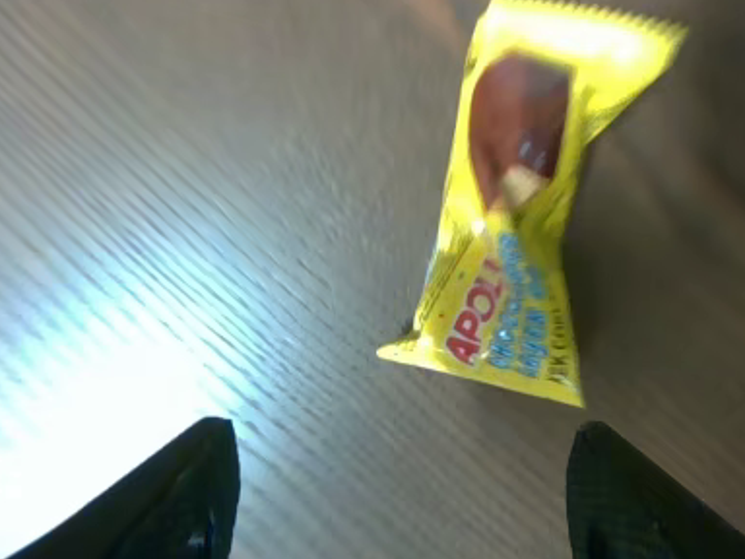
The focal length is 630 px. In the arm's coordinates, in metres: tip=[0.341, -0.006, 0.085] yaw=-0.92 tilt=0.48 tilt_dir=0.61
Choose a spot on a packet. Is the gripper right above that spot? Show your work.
Packet: pixel (563, 57)
Going straight down, the gripper lands at: (389, 360)
Error right in the image ≈ 0.045 m
Error up in the image ≈ 0.082 m
Image right, in the arm's axes = (cos(yaw), sin(yaw)) = (cos(-0.92), sin(-0.92)) = (0.606, -0.796)
Image up, in the arm's axes = (-sin(yaw), cos(yaw)) = (0.796, 0.606)
Move = error right × image right + error up × image up = 0.045 × (0.606, -0.796) + 0.082 × (0.796, 0.606) = (0.093, 0.014) m
Target = tip + move = (0.341, -0.006) + (0.093, 0.014) = (0.434, 0.008) m
Distance to move = √(0.093² + 0.014²) = 0.094 m
Lined up (within 0.02 m)? 0.094 ≥ 0.02, so no
